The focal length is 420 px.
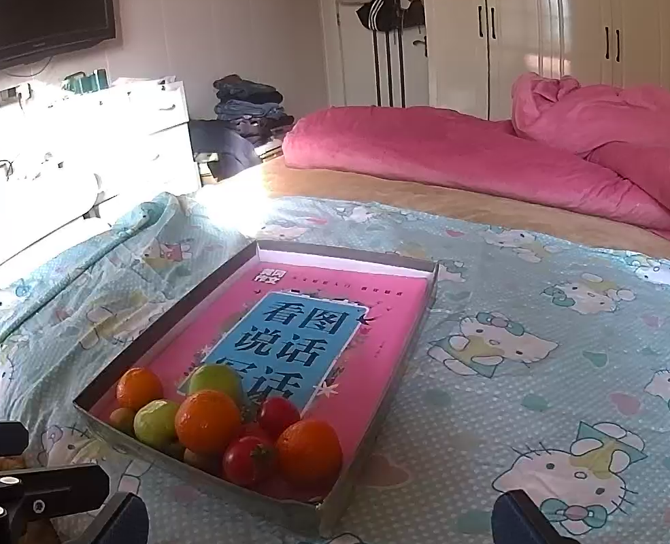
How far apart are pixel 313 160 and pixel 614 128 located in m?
0.702

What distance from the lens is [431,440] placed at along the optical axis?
0.865 feet

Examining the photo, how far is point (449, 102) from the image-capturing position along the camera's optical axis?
2556 mm

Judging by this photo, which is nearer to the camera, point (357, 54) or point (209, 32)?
point (209, 32)

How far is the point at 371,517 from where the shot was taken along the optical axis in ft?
0.704

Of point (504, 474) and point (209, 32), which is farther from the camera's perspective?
point (209, 32)

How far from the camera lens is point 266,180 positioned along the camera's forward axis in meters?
0.906

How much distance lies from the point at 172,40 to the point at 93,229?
1.264 metres

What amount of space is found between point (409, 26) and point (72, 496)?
11.379ft

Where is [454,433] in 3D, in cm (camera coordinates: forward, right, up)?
(26.9, 8.5, -11.0)

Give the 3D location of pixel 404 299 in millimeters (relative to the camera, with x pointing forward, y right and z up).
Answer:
(411, 68, -26)

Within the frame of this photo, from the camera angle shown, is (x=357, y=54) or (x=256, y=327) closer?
(x=256, y=327)

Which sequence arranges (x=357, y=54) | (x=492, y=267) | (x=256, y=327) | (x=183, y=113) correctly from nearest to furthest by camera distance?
(x=256, y=327)
(x=492, y=267)
(x=183, y=113)
(x=357, y=54)

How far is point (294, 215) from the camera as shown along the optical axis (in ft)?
2.153

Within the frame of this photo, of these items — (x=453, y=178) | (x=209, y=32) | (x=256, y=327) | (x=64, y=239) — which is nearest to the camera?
(x=256, y=327)

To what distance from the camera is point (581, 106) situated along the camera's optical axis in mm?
803

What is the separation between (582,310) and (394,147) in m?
0.584

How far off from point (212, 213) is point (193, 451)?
0.489 meters

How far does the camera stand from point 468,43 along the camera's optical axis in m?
2.265

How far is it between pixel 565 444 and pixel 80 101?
62.71 inches

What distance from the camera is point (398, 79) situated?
10.245 feet

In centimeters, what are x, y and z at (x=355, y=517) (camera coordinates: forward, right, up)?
(21.5, 1.3, -14.3)

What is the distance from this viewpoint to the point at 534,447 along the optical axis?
253mm
